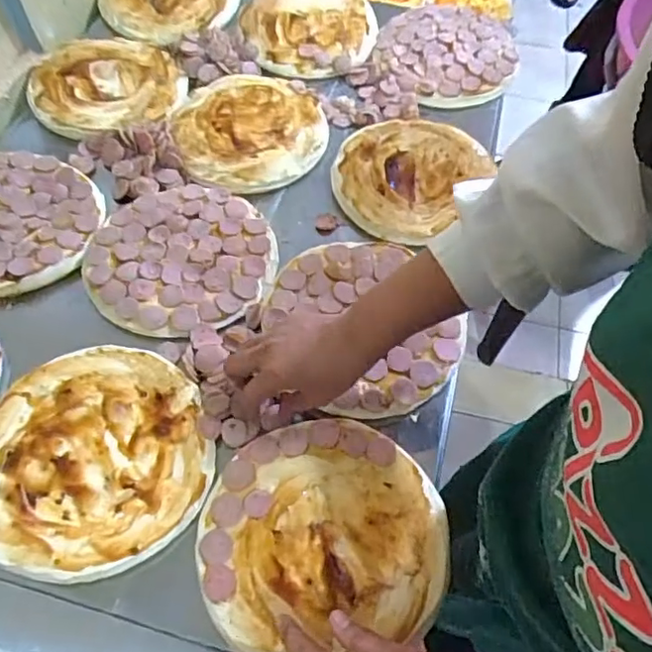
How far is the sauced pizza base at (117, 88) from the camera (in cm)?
76.5
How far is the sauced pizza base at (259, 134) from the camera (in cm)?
73.3
